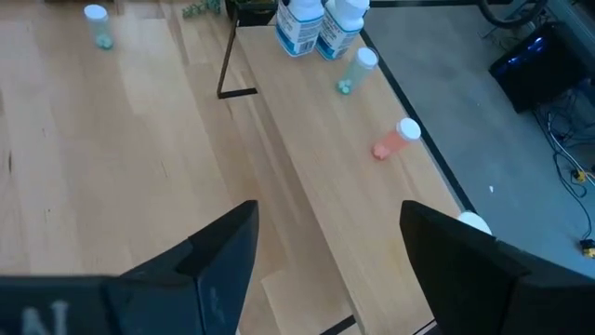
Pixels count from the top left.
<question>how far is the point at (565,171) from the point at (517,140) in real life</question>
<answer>Approximately 0.50m.</answer>
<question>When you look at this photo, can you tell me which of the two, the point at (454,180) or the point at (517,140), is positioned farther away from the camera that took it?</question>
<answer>The point at (517,140).</answer>
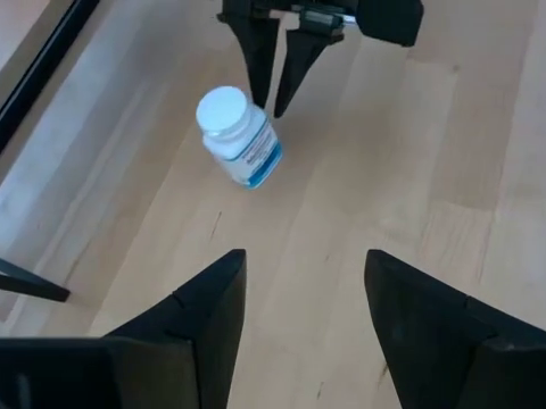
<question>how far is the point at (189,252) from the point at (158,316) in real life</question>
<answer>Approximately 0.26m.</answer>
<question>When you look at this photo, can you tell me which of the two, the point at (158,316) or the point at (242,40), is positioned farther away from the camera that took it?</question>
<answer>The point at (242,40).</answer>
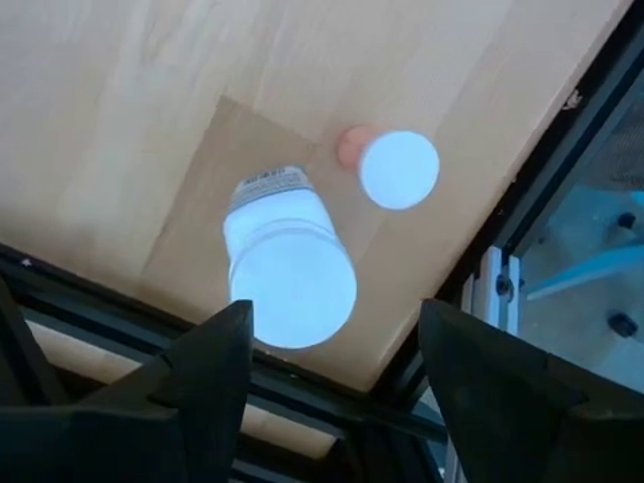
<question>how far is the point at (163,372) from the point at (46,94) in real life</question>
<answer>Approximately 0.17m.</answer>
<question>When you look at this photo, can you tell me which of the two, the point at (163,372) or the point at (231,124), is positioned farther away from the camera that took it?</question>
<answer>The point at (231,124).</answer>
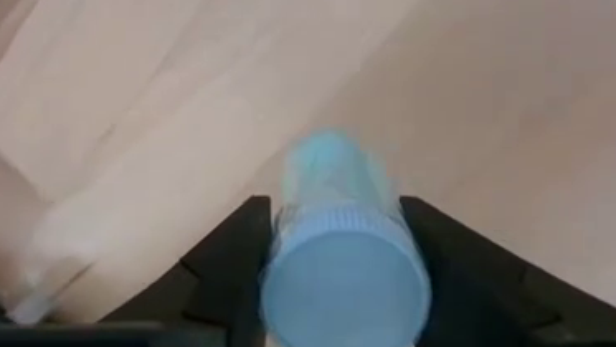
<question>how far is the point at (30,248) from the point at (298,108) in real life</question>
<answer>Approximately 0.13m.</answer>
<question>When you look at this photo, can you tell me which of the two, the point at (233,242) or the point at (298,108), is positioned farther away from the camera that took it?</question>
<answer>The point at (298,108).</answer>
